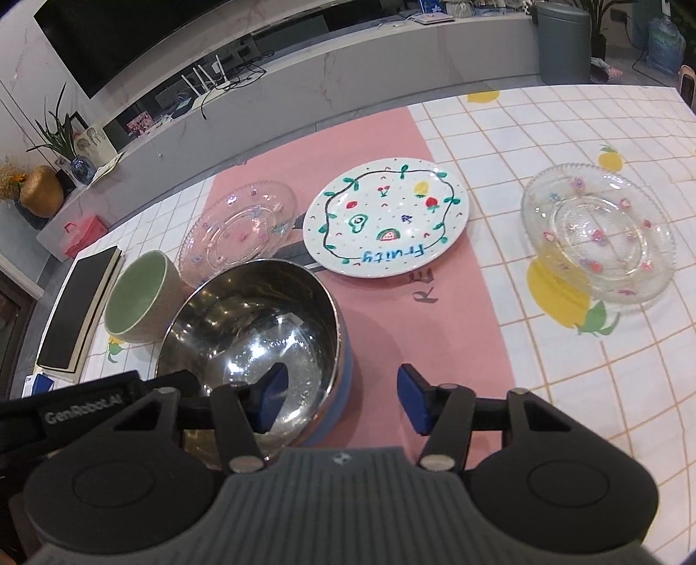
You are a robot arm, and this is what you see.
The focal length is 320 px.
- How far apart, point to point, are the black book at (x=78, y=304) and the white painted plate at (x=387, y=217)?
- The actual distance between the black book at (x=78, y=304) and the white painted plate at (x=387, y=217) is close to 44.6 centimetres.
- Could you figure out which of the white painted plate at (x=387, y=217) and the black book at (x=78, y=304) is farther away?
- Comparing the black book at (x=78, y=304) and the white painted plate at (x=387, y=217), the more distant object is the black book.
- ok so the green bowl at (x=139, y=296) and the steel bowl at (x=252, y=322), which one is further away from the camera in this shot
- Between the green bowl at (x=139, y=296) and the steel bowl at (x=252, y=322), the more distant from the lens is the green bowl.
- Is the surface at (x=507, y=307) more remote from the camera than the surface at (x=78, y=373)?
- No.
- How much distance separates the camera from the surface at (x=64, y=321)?
- Looking through the camera, the surface at (x=64, y=321) is about 35.8 centimetres away.
